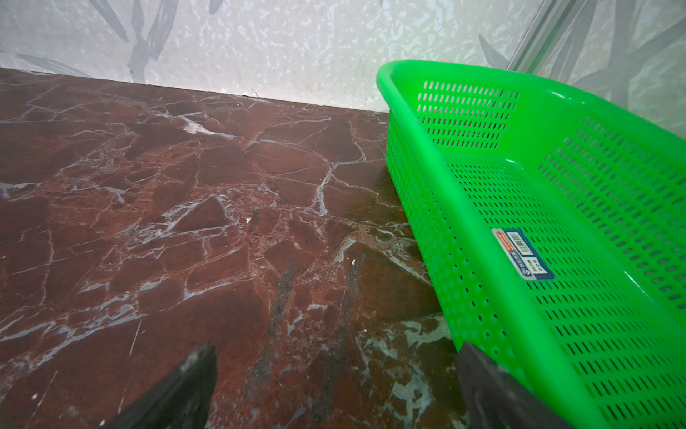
What side-to-side motion aligns the claw with the small sticker at column 525, row 258?

Right 18.3 cm.

What side-to-side motion aligns the claw with the green basket at column 511, row 152?

Right 24.8 cm.

tcp to the small sticker at column 525, row 258 along the approach axis, how far

Approximately 12.2 cm.

what is distance of the green basket at column 511, row 152 to the camera

Approximately 33.2 cm.

